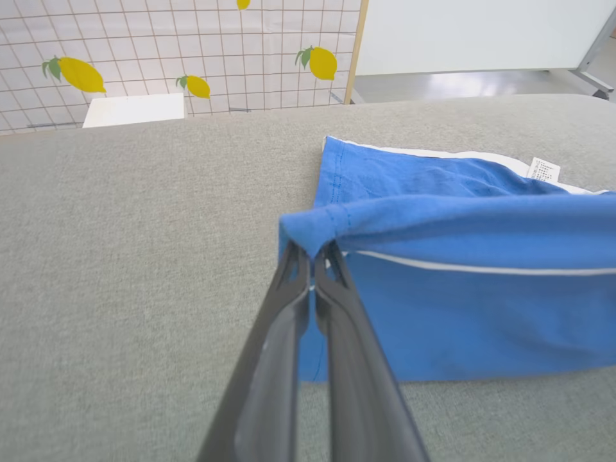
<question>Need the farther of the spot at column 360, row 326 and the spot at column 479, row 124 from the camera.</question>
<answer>The spot at column 479, row 124</answer>
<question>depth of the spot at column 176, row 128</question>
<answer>34.1 cm</answer>
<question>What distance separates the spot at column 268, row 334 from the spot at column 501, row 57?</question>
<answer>152.6 cm</answer>
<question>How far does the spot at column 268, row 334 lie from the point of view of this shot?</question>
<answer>6.8 cm</answer>
